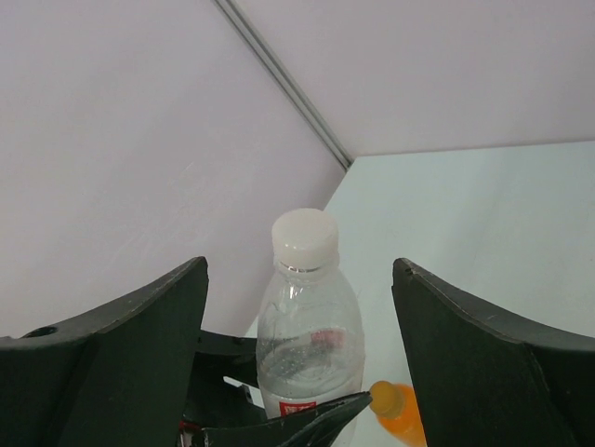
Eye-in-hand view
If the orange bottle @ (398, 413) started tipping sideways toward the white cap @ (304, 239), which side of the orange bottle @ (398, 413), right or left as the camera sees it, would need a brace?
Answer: Left.
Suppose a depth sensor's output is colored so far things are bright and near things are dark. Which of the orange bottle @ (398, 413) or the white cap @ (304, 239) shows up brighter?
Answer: The orange bottle.
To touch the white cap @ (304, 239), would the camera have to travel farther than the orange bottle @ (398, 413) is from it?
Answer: No.
